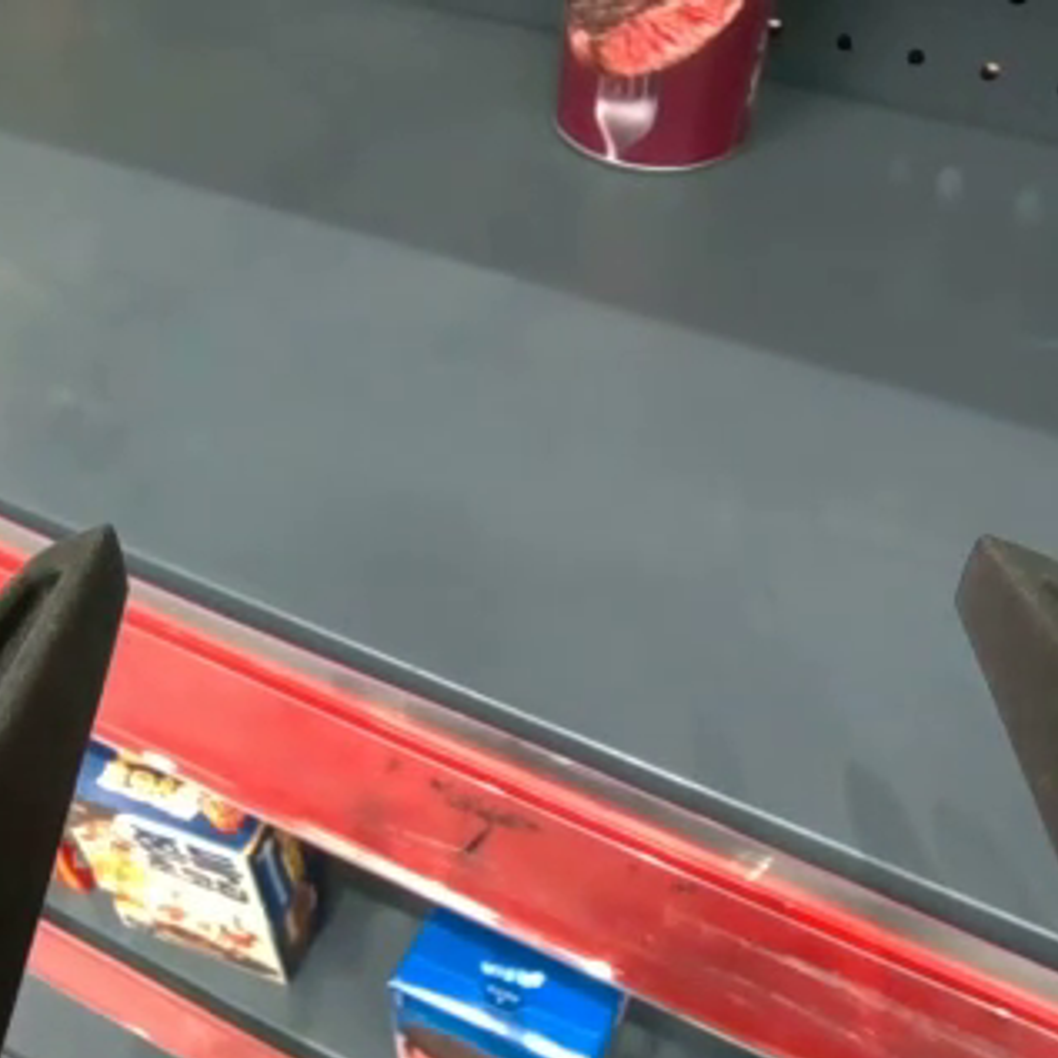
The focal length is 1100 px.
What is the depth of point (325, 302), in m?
0.320
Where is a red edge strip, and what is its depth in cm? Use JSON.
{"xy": [859, 1006], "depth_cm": 20.6}
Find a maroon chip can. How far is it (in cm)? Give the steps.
Location: (659, 78)
Edges: (562, 85), (755, 85)
Span in pixels = 755 - 562 = 193 px
Physical span ≈ 6.3 cm
Depth = focal length × physical span / span in pixels = 1100 × 6.3 / 193 = 35.9 cm
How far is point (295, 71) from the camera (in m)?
0.393
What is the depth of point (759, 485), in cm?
27.7
